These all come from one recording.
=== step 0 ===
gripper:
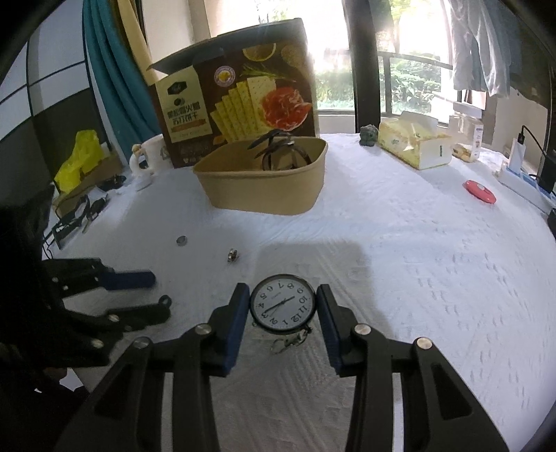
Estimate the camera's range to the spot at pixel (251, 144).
10.0 in
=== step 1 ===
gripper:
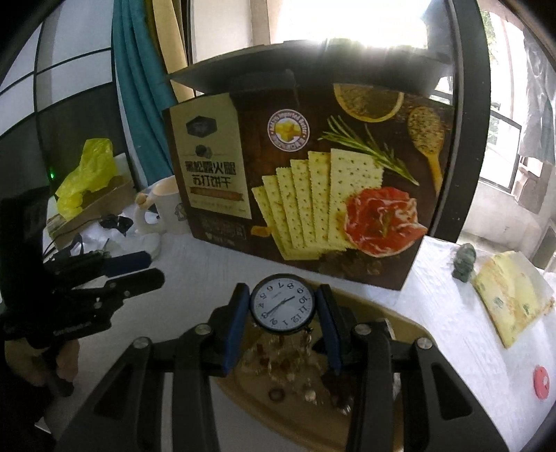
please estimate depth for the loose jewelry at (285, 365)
6.3 in
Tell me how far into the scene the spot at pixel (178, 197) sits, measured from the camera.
12.2 in
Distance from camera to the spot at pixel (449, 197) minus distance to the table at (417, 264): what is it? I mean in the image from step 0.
2.3 in
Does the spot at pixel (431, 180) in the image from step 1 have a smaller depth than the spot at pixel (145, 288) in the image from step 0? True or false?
true
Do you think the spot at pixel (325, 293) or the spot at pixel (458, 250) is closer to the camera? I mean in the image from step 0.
the spot at pixel (325, 293)
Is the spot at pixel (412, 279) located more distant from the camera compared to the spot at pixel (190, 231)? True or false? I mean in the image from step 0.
false
